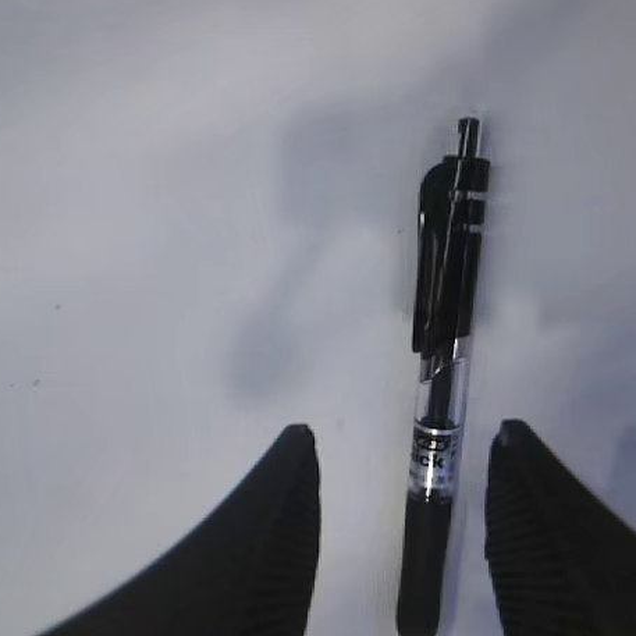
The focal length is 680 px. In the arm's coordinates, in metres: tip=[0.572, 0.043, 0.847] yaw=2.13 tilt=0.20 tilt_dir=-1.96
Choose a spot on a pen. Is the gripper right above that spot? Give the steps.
Pen: pixel (444, 411)
Where the gripper would land: (417, 353)
Offset right in the image ≈ 0.007 m
Offset up in the image ≈ -0.014 m
Image right, in the arm's axes = (cos(yaw), sin(yaw)) = (cos(2.13), sin(2.13)) = (-0.531, 0.848)
Image up, in the arm's axes = (-sin(yaw), cos(yaw)) = (-0.848, -0.531)
Move = offset right · image right + offset up · image up = 0.007 · (-0.531, 0.848) + (-0.014) · (-0.848, -0.531) = (0.008, 0.013) m
Goal = tip + move = (0.572, 0.043) + (0.008, 0.013) = (0.580, 0.056) m
Length of the move = √(0.008² + 0.013²) = 0.015 m
Lined up (within 0.02 m)? 0.015 < 0.02, so yes
